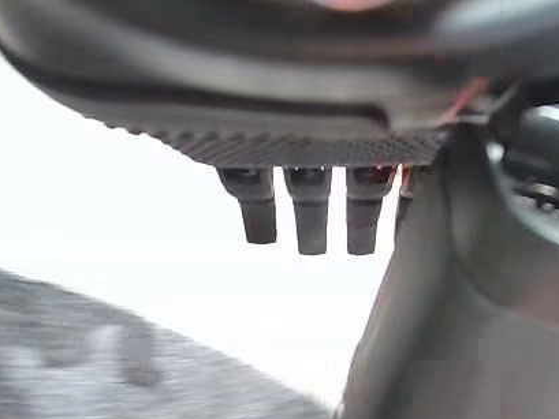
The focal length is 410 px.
depth at the spot at pixel column 3, row 347 (centimetres): 43.2
camera-to-spot at pixel column 390, row 416 distance (centimetres): 6.6
the spot at pixel column 382, row 336 depth estimate (centimetres): 6.7
the spot at pixel column 420, row 231 distance to camera (centimetres): 6.0
the spot at pixel column 407, row 378 depth value (centimetres): 6.1
the spot at pixel column 66, row 399 range from camera (centimetres): 43.9
the spot at pixel column 222, row 123 z distance from camera (centimetres): 6.6
estimated 3D distance, the spot at pixel column 3, row 347 to the spot at pixel column 407, row 378 (centimetres): 47.9
